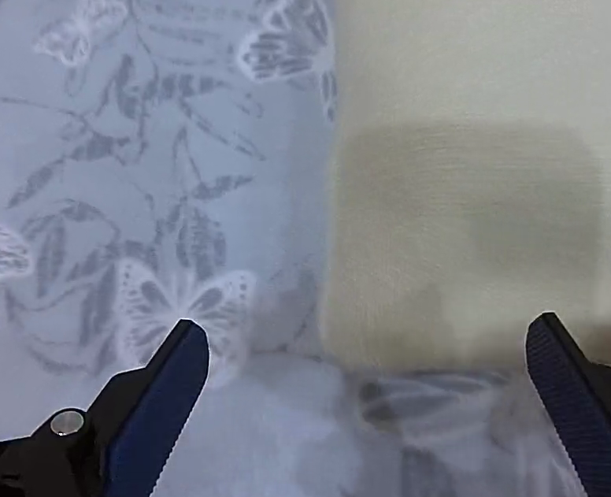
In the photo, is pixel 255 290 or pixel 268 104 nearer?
pixel 255 290

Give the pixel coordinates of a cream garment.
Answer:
[531, 134]

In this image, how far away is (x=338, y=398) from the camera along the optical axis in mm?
195

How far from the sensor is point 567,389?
8.4 centimetres

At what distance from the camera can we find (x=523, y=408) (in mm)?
185

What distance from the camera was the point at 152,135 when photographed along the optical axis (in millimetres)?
247

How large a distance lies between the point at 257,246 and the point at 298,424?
0.081m

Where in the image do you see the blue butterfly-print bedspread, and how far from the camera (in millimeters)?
(90, 55), 273 millimeters

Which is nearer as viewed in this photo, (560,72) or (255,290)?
(560,72)

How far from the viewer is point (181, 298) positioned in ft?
0.704

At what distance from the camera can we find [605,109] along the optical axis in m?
0.158

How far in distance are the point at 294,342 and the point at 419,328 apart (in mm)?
67

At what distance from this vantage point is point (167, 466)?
0.190 m

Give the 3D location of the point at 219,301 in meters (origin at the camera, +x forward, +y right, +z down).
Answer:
(0.213, -0.038, 0.024)

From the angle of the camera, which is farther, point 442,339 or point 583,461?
point 442,339

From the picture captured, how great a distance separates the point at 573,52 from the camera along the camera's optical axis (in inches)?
6.61

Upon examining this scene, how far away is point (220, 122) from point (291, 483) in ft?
0.581

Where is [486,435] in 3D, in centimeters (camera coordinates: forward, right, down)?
(18.4, 7.3, 8.1)

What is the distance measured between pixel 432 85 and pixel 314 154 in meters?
0.083
